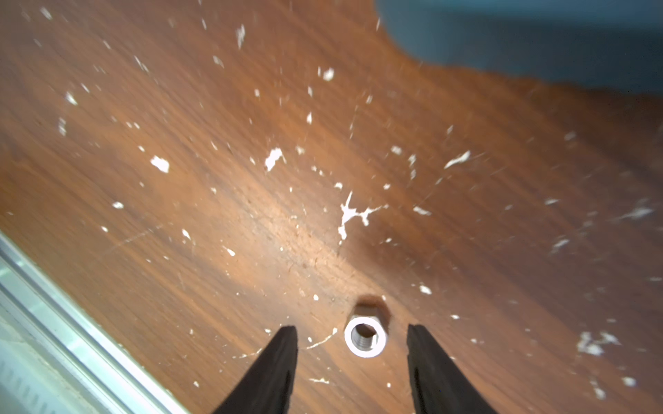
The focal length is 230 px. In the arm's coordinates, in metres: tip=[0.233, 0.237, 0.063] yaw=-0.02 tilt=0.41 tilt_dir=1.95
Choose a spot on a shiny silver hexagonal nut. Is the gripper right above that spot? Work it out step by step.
Shiny silver hexagonal nut: pixel (364, 332)
Where the gripper would land: (364, 290)
Error right in the image ≈ 0.001 m
Error up in the image ≈ -0.023 m
Image right, in the arm's axes = (cos(yaw), sin(yaw)) = (cos(-0.02), sin(-0.02)) = (1.000, -0.020)
Image up, in the arm's axes = (-sin(yaw), cos(yaw)) = (0.020, 1.000)
Move = error right × image right + error up × image up = 0.001 × (1.000, -0.020) + (-0.023) × (0.020, 1.000) = (0.001, -0.023) m
Target = tip + move = (0.233, 0.237) + (0.001, -0.023) = (0.234, 0.214) m
Length of the move = √(0.001² + (-0.023)²) = 0.023 m
Lined up (within 0.02 m)? 0.023 ≥ 0.02, so no
